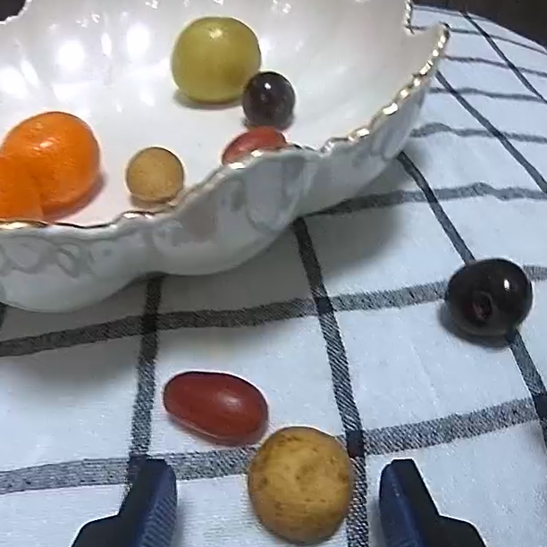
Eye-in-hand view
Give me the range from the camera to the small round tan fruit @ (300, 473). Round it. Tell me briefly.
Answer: Maybe 5 in.
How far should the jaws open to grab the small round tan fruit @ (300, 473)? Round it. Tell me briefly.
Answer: Just about 1 in.
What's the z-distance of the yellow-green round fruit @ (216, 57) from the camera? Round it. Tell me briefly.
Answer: Roughly 10 in.
